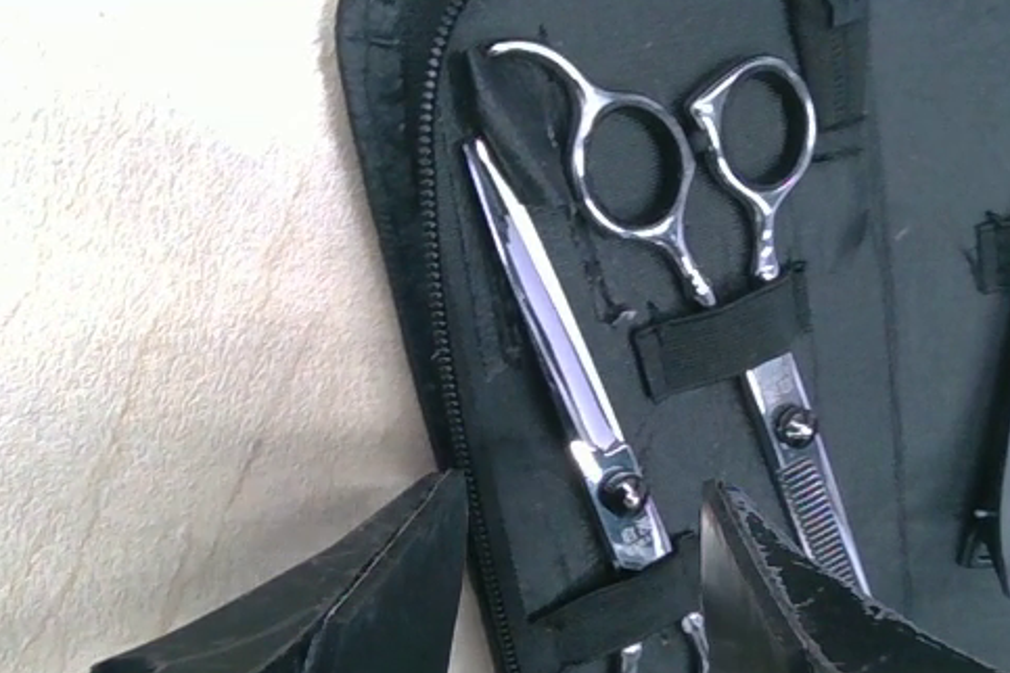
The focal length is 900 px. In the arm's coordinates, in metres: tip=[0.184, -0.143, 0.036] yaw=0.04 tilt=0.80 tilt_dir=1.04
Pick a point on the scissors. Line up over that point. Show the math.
Scissors: at (636, 538)
Going straight down, the gripper lands at: (528, 459)
Gap right in the picture: about 0.021 m
Gap up in the picture: about -0.019 m
Picture right, in the arm's axes = (cos(yaw), sin(yaw)) = (cos(0.04), sin(0.04)) = (0.999, 0.040)
Picture up, in the arm's axes = (-sin(yaw), cos(yaw)) = (-0.040, 0.999)
Move = gap right * picture right + gap up * picture up = 0.021 * (0.999, 0.040) + (-0.019) * (-0.040, 0.999) = (0.022, -0.018) m
New position = tip + move = (0.184, -0.143) + (0.022, -0.018) = (0.206, -0.161) m
Distance to move = sqrt(0.022^2 + (-0.018)^2) = 0.028 m
Already lined up (within 0.02 m)? 0.028 >= 0.02, so no
